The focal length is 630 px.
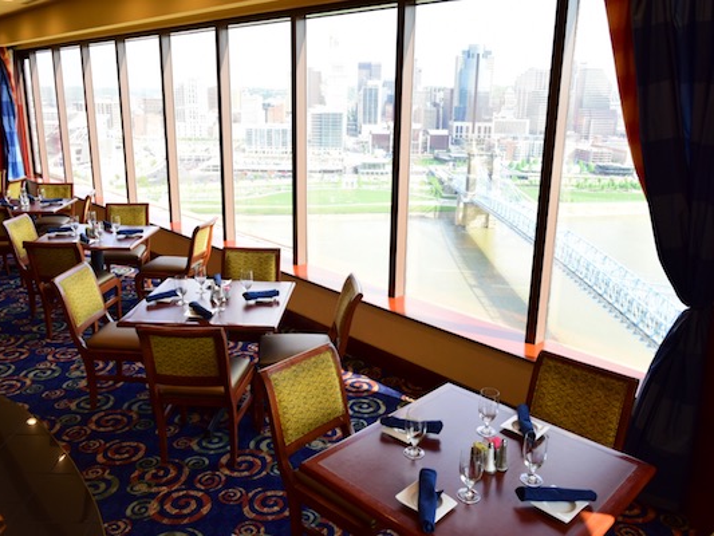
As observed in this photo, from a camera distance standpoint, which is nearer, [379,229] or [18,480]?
[18,480]

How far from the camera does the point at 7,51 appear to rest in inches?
436

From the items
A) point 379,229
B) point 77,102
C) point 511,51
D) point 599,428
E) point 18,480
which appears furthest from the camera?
point 77,102

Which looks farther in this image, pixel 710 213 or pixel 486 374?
pixel 486 374

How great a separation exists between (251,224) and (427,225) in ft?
8.42

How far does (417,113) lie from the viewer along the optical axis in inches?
193

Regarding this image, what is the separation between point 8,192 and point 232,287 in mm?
5711

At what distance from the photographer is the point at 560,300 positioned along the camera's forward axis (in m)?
4.26

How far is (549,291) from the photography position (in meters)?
4.26

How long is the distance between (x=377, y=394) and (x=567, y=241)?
1.74 m

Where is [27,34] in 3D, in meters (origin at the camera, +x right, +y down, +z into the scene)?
(-4.98, -3.53, 9.41)

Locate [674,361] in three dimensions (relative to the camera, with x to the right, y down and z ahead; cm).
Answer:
(164, 48, 328)

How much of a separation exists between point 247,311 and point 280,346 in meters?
0.33

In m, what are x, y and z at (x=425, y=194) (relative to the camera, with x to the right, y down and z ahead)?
(0.54, -0.58, 5.03)

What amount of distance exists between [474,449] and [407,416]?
0.55 metres

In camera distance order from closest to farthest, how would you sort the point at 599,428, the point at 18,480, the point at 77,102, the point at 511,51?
the point at 18,480, the point at 599,428, the point at 511,51, the point at 77,102

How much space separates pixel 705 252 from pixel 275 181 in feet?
13.9

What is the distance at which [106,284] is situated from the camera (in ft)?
18.9

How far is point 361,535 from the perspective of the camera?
2612 millimetres

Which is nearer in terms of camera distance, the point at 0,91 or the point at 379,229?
the point at 379,229

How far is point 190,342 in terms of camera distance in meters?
3.40

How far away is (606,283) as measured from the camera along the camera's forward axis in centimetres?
399

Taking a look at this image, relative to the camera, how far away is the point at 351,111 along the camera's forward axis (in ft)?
18.0
